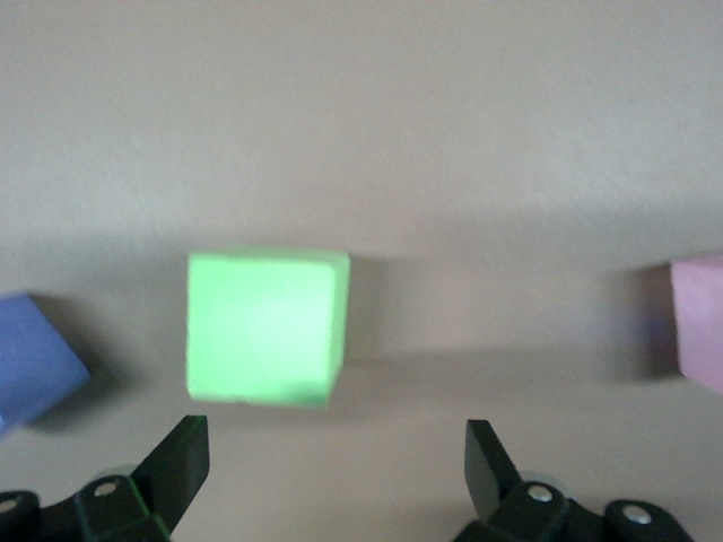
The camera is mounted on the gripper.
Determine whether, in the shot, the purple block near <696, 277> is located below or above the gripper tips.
Above.
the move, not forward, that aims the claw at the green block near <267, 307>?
Left 0.029 metres, then up 0.048 metres.
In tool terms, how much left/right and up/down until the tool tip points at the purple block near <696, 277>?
Right 0.168 metres, then up 0.058 metres.
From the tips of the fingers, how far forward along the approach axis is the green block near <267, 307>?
0.017 metres.
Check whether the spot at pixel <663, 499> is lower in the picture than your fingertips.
Yes.
